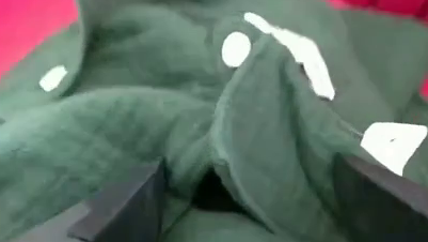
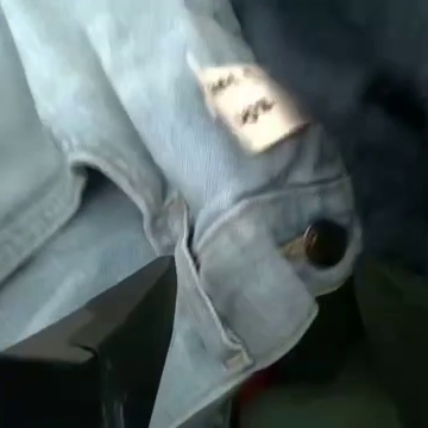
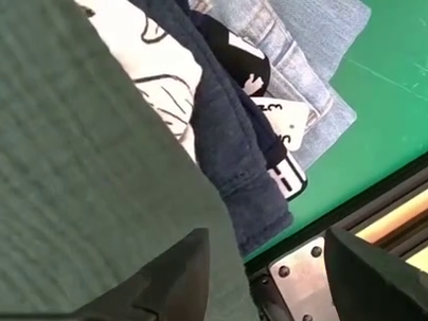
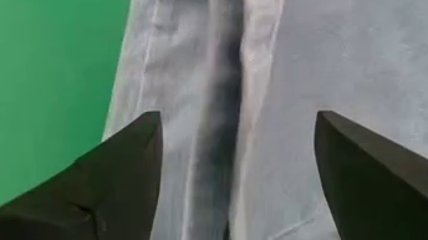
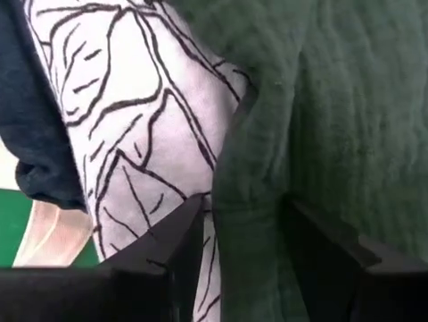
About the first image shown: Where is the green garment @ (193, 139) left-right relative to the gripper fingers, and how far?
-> Left 1.7cm
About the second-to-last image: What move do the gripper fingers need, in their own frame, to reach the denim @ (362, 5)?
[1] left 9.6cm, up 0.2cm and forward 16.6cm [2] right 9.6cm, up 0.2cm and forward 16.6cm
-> 2
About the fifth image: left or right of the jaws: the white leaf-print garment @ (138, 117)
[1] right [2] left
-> 2
